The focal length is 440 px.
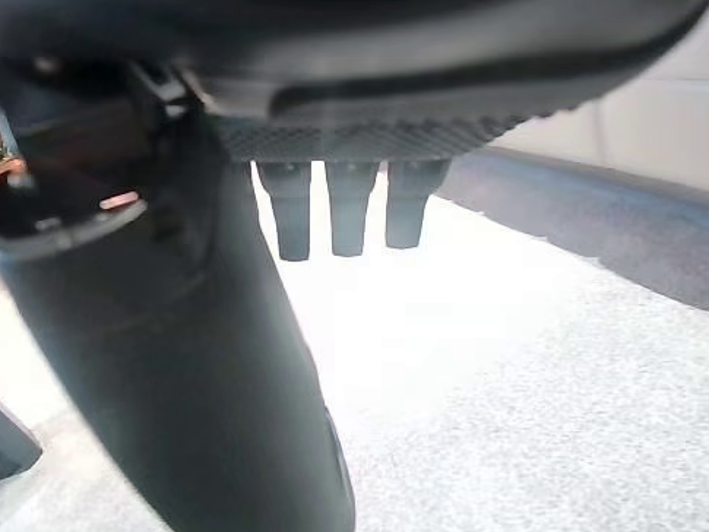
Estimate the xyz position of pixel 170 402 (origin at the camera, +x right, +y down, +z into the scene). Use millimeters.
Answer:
(-27, 20, 61)

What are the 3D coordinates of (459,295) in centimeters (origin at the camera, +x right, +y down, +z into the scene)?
(17.7, 5.2, 77.3)

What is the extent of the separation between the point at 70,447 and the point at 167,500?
99.2cm

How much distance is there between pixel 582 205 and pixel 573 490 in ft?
1.81

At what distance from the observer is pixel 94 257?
5.4cm

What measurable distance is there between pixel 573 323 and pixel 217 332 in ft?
2.11

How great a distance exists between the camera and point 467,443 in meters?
0.53

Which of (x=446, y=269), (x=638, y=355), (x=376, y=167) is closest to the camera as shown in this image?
(x=376, y=167)

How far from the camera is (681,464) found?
426 mm

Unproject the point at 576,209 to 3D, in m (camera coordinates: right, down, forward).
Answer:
(0.395, -0.100, 0.841)

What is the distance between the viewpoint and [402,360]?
0.69 metres

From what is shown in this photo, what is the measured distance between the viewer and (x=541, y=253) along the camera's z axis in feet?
2.55

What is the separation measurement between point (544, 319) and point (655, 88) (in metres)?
0.32

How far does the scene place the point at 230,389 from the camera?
6.3cm

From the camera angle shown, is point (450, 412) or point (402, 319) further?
point (402, 319)

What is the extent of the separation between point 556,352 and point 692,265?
0.22 meters

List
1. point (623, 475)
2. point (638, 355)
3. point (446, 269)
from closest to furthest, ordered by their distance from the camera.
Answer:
1. point (623, 475)
2. point (638, 355)
3. point (446, 269)

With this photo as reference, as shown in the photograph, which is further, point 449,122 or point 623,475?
point 623,475

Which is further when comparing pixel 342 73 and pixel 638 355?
pixel 638 355

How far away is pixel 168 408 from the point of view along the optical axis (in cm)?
6.2

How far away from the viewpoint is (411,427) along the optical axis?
58.0 centimetres

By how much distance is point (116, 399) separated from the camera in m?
0.06
